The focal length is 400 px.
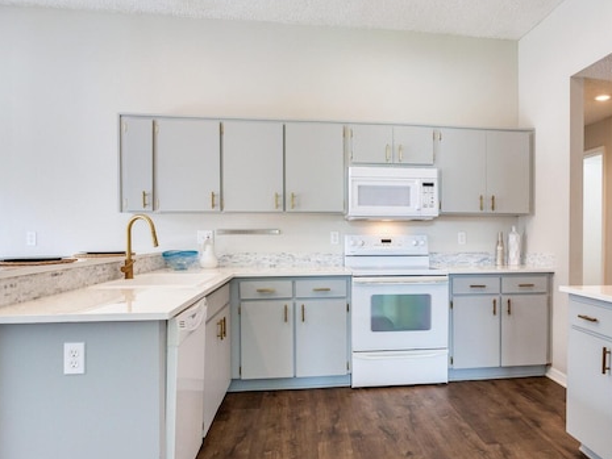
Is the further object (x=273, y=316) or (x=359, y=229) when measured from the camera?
(x=359, y=229)

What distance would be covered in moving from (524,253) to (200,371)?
2948 mm

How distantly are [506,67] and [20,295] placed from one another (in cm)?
399

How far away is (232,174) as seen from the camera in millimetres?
3262

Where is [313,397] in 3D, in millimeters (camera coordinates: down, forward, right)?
(1225, 2855, 67)

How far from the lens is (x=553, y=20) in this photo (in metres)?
3.06

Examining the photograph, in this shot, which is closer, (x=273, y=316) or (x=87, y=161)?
(x=273, y=316)

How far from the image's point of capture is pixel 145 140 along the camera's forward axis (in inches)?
128

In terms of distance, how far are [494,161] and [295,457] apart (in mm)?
2760

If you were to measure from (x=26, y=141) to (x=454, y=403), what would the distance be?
394 centimetres

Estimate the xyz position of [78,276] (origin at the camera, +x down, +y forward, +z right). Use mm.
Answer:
(247, 2176, -1150)

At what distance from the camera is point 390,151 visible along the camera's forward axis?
325 centimetres

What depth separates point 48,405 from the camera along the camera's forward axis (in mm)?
1523

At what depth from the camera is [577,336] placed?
6.30ft

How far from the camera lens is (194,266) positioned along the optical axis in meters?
3.43

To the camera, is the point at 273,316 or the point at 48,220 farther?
the point at 48,220

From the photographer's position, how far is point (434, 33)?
358cm

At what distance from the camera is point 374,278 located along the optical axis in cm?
298

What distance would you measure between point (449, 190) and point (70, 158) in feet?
10.5

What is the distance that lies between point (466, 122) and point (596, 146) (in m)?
2.15

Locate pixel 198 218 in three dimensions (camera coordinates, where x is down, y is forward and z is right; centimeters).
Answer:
(-9, 357, -91)
